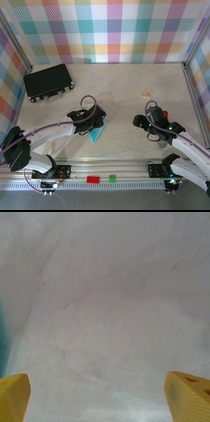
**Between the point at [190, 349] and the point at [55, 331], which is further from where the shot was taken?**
point at [55, 331]

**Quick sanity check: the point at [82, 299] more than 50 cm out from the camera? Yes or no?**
no

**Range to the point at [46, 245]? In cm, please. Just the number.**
25.0

